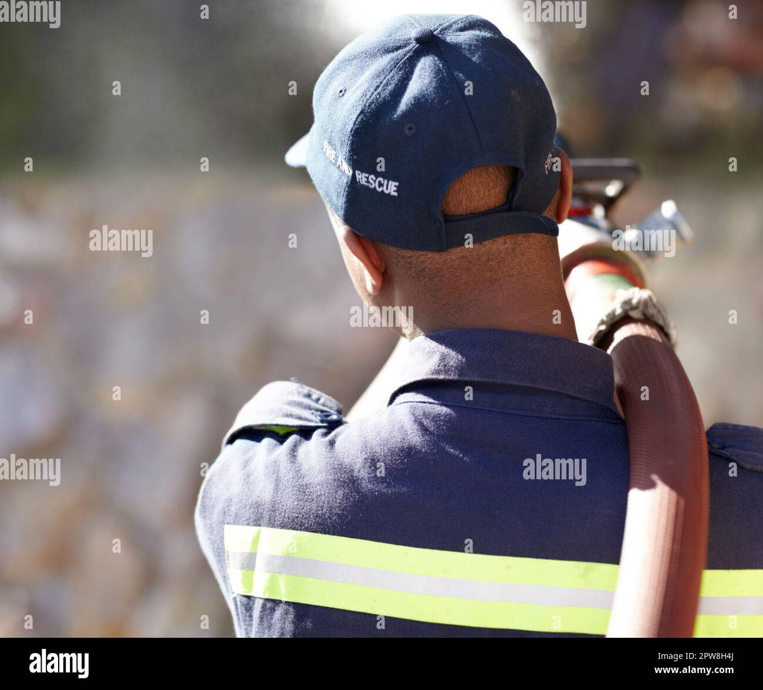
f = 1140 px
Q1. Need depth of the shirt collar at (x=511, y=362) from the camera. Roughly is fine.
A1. 0.86m.

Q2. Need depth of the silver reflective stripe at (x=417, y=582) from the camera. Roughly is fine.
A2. 0.86m.

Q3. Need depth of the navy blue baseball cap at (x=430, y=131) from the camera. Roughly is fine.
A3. 0.84m.

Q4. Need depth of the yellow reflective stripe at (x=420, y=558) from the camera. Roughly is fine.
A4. 0.86m.

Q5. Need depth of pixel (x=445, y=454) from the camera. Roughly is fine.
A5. 0.86m.

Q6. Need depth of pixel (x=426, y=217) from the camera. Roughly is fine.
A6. 0.85m.

